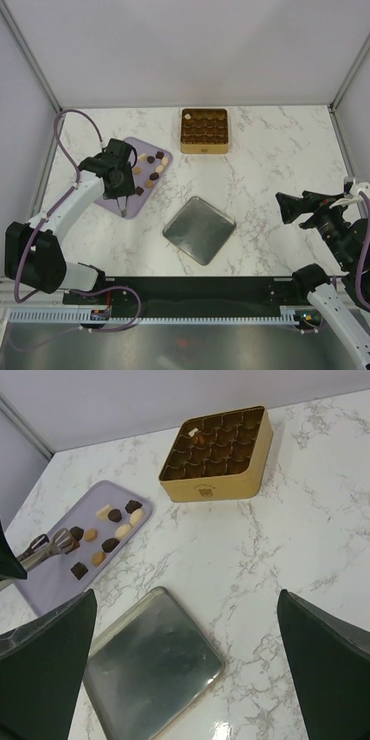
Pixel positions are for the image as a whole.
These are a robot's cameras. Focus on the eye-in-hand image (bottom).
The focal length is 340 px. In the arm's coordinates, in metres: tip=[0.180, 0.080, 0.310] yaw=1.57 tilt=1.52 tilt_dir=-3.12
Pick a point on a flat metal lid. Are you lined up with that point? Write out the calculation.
Flat metal lid: at (153, 668)
Going straight down, the gripper lands at: (299, 721)
Error right in the image ≈ -0.187 m
Error up in the image ≈ 0.085 m
Image right, in the arm's axes = (cos(yaw), sin(yaw)) = (cos(1.57), sin(1.57)) = (0.001, 1.000)
Image up, in the arm's axes = (-sin(yaw), cos(yaw)) = (-1.000, 0.001)
Move = error right · image right + error up · image up = -0.187 · (0.001, 1.000) + 0.085 · (-1.000, 0.001) = (-0.085, -0.187) m
New position = tip + move = (0.180, 0.080) + (-0.085, -0.187) = (0.095, -0.107) m
Distance to move = √((-0.085)² + (-0.187)²) = 0.205 m
Lined up (within 0.02 m)? 0.205 ≥ 0.02, so no
